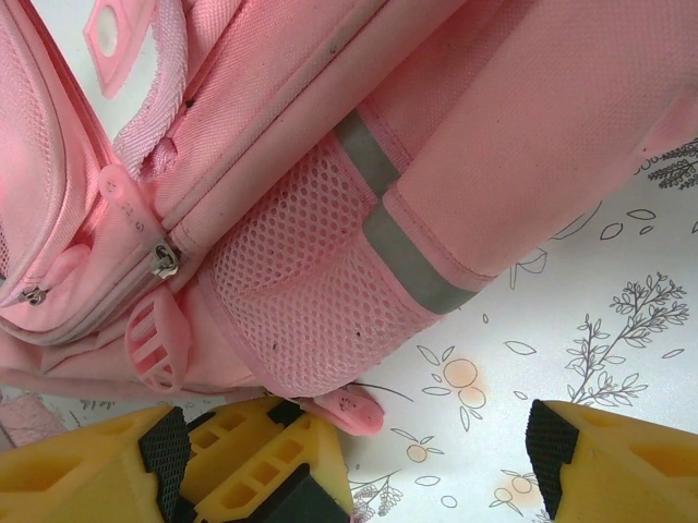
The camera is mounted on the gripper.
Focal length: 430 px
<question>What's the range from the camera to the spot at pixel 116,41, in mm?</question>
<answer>117mm.</answer>
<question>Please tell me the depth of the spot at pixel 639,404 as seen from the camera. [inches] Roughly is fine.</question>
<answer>Looks like 5in.</answer>
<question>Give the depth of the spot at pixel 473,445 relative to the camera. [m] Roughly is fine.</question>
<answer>Approximately 0.16m.</answer>
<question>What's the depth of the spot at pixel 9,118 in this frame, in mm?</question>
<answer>151mm or so.</answer>
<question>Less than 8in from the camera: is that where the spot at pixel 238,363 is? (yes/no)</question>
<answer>Yes</answer>
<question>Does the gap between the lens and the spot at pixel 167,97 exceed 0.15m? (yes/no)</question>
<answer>No</answer>
